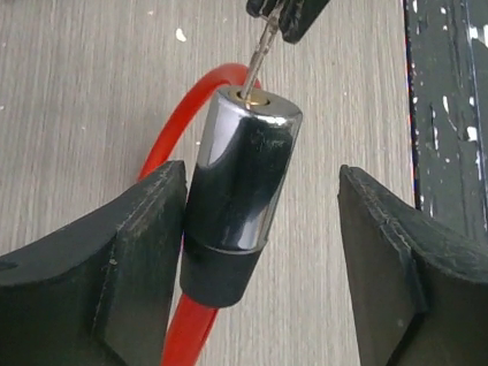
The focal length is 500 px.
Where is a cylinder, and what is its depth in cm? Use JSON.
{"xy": [246, 145], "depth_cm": 12.1}
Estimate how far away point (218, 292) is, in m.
0.134
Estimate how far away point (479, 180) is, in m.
0.412
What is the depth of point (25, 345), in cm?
5.5
